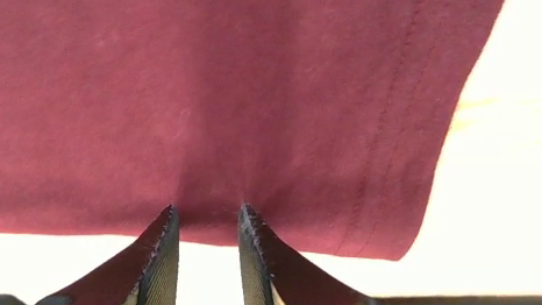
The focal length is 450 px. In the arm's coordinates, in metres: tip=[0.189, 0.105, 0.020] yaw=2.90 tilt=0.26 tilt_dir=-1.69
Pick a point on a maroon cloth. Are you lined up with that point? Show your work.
Maroon cloth: at (81, 55)
Going straight down, the gripper lands at: (209, 214)
Offset right in the picture ≈ -0.036 m
Offset up in the picture ≈ 0.054 m
Picture right, in the arm's axes = (cos(yaw), sin(yaw)) = (cos(2.90), sin(2.90)) = (-0.971, 0.239)
Picture up, in the arm's axes = (-sin(yaw), cos(yaw)) = (-0.239, -0.971)
Move = offset right × picture right + offset up × picture up = -0.036 × (-0.971, 0.239) + 0.054 × (-0.239, -0.971) = (0.022, -0.061) m
New position = tip + move = (0.189, 0.105) + (0.022, -0.061) = (0.211, 0.044) m
Length of the move = √(0.022² + (-0.061)²) = 0.065 m
Lined up (within 0.02 m)? 0.065 ≥ 0.02, so no
